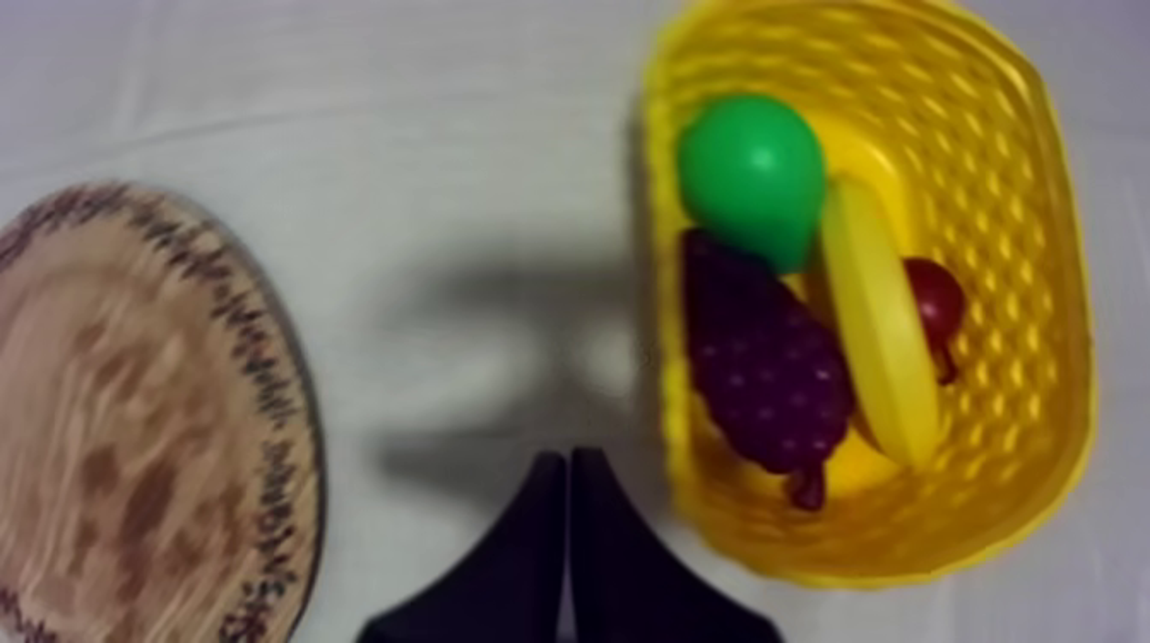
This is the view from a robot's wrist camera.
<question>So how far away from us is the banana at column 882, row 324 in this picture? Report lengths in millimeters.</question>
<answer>Roughly 253 millimeters from the viewpoint.</answer>
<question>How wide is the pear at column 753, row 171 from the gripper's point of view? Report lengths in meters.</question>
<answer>About 0.067 meters, judging by the image.</answer>
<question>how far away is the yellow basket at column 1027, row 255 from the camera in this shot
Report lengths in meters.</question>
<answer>The depth is 0.246 meters.</answer>
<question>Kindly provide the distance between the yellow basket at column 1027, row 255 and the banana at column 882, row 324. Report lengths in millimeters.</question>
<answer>approx 79 millimeters</answer>
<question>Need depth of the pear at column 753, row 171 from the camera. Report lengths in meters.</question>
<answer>It's about 0.257 meters away.</answer>
